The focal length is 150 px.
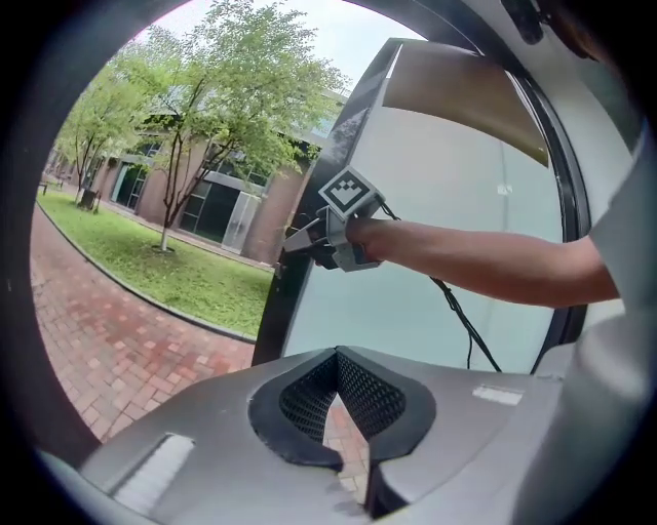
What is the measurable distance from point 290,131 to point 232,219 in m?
4.437

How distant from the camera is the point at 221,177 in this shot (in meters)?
5.652

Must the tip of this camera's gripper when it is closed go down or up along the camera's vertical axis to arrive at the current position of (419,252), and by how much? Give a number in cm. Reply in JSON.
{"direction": "up", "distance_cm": 6.6}

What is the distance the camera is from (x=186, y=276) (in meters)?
2.166

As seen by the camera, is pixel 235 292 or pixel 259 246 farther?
pixel 259 246

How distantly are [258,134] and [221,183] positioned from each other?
5216 millimetres

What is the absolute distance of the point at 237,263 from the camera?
15.343 feet

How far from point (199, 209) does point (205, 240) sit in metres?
1.471

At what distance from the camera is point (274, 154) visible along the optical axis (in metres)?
2.776

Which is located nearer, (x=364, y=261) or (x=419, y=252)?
(x=419, y=252)

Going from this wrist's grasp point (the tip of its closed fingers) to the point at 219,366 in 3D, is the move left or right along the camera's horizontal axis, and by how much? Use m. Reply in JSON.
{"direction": "left", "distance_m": 0.939}

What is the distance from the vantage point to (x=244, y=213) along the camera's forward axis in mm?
6136

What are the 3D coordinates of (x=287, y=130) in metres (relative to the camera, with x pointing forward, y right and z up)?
(3.464, -1.190, 3.688)

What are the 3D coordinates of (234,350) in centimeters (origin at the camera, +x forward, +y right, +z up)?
(125.5, -94.1, -86.3)

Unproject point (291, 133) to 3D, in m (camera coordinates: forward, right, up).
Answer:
(3.698, -1.162, 3.793)

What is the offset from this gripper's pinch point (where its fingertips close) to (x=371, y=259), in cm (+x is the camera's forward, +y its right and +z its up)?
(11.3, 5.1, 5.7)

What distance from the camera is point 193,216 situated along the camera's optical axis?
553.7 cm

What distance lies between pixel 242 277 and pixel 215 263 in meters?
1.070

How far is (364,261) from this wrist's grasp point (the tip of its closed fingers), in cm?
13.3

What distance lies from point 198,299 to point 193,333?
0.754 m

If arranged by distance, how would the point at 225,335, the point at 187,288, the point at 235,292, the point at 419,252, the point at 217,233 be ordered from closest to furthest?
the point at 419,252, the point at 225,335, the point at 187,288, the point at 235,292, the point at 217,233

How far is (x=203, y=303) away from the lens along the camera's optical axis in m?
1.732

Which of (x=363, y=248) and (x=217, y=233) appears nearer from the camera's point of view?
(x=363, y=248)

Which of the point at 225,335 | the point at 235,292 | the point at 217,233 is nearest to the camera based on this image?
the point at 225,335

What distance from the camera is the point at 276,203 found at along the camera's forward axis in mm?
6307

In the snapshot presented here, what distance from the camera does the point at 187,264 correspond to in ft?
8.676

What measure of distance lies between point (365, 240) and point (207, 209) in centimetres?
814.9
